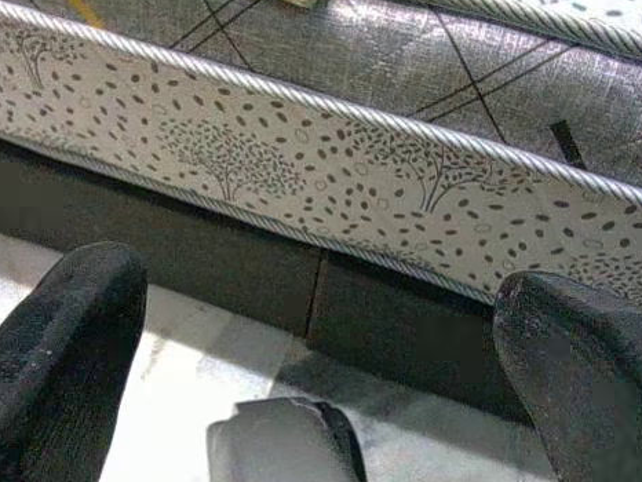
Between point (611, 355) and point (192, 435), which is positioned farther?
point (192, 435)

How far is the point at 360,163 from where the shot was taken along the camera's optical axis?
0.347m

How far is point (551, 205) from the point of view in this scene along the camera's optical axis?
32.4 centimetres

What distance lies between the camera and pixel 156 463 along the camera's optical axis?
20.75 inches

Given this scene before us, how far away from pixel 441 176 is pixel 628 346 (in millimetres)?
273

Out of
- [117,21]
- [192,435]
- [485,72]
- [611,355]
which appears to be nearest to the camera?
[611,355]

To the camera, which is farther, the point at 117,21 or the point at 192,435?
the point at 192,435

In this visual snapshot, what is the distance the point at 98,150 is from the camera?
1.439 ft

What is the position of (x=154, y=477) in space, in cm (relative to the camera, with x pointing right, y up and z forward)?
(-16.0, -22.9, 52.1)

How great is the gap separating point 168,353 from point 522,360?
0.538 m

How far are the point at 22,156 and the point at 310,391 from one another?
36.2 cm

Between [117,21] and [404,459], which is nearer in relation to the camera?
[117,21]

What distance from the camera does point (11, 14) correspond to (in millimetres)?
338

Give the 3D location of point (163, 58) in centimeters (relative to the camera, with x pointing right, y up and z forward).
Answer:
(-9.4, 10.9, 32.7)

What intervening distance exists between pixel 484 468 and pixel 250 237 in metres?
0.333

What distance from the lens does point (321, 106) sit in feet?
1.036

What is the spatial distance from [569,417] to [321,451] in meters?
0.174

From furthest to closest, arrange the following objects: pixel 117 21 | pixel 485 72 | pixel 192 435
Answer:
pixel 192 435
pixel 117 21
pixel 485 72

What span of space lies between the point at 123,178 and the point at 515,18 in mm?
328

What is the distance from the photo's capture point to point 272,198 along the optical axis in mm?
411

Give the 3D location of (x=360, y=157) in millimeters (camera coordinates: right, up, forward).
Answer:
(24, 51, 344)

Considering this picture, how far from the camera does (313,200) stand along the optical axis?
395mm

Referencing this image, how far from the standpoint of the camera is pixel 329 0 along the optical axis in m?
0.281
